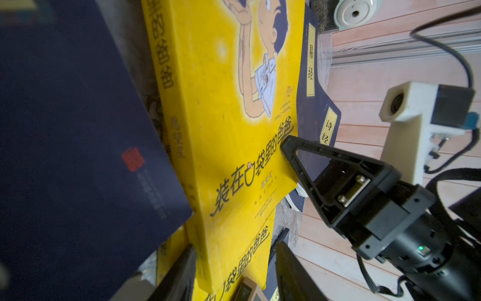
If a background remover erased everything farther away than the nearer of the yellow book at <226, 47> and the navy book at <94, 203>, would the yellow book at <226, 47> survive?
no
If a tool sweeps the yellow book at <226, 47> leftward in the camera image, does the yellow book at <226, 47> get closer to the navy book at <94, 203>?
yes
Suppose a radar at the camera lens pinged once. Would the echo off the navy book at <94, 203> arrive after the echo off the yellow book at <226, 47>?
no
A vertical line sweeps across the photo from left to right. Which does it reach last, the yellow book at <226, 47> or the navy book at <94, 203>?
the yellow book
